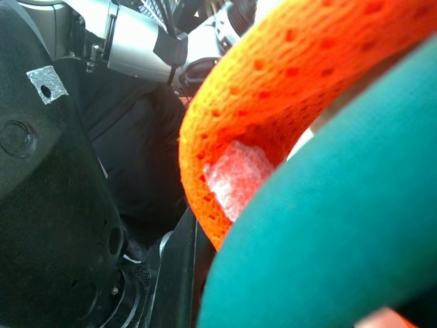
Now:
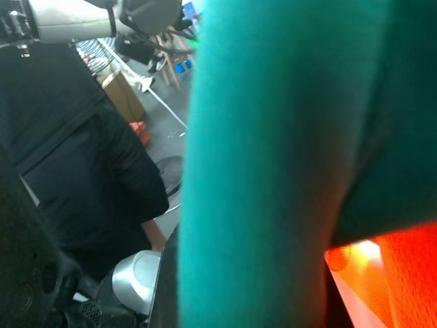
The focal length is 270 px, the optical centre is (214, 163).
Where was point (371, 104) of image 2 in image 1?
out of view
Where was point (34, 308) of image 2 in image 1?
[103, 264]
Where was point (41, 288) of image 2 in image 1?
[108, 249]
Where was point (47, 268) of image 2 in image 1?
[113, 233]
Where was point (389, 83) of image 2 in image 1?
out of view
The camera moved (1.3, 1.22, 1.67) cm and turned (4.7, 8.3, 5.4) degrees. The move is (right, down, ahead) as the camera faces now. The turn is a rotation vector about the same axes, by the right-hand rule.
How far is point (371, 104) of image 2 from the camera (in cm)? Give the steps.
In image 1: out of view, so can't triangulate
Depth ≈ 6.3 cm
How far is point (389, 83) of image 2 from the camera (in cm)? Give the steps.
In image 1: out of view, so can't triangulate
Depth ≈ 6.1 cm
